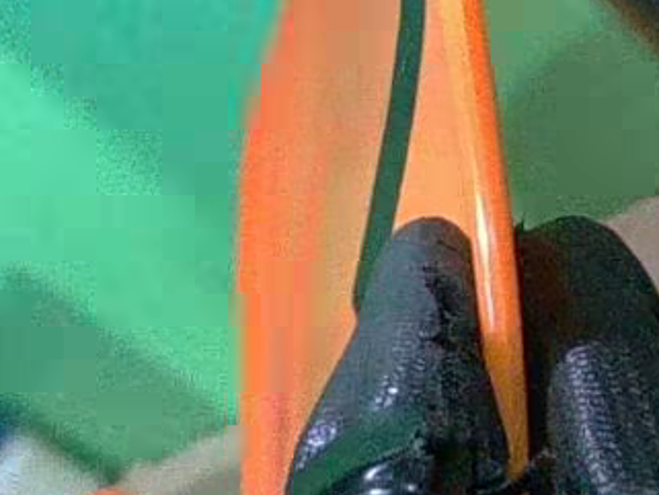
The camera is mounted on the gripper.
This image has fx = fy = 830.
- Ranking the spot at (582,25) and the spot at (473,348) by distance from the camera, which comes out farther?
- the spot at (582,25)
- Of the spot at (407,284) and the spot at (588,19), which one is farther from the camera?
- the spot at (588,19)
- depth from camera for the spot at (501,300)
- approximately 7.4 centimetres
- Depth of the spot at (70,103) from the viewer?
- approximately 42.3 centimetres
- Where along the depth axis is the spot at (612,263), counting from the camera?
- approximately 7.9 centimetres
